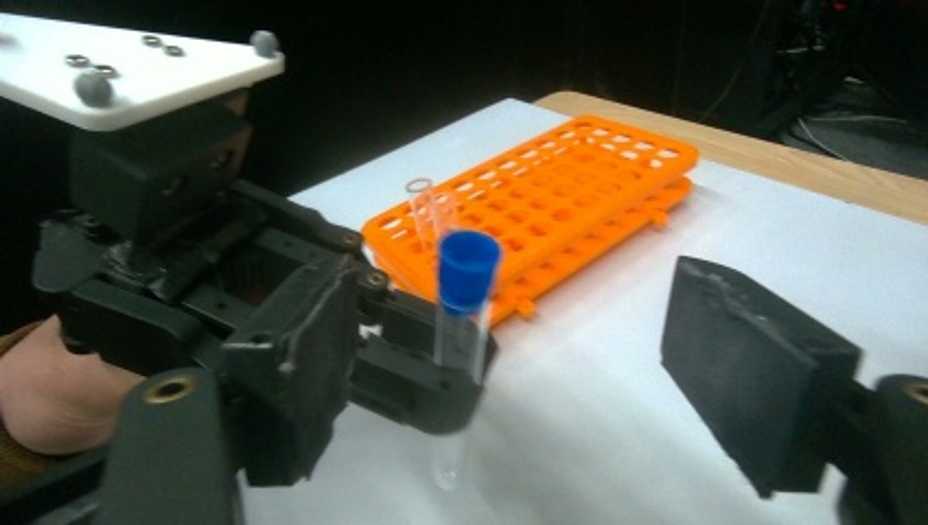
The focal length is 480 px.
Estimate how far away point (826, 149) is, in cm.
150.0
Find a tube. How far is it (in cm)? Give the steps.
Location: (460, 329)
Endpoints: (438, 305), (488, 307)
Size in the image = sqrt((488 - 438)^2 + (307 - 305)^2) = 50 px
Actual size ≈ 1.3 cm
Depth = focal length * actual size / size in the image = 480 * 1.3 / 50 = 12.5 cm
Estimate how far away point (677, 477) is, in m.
0.225
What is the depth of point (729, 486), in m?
0.218
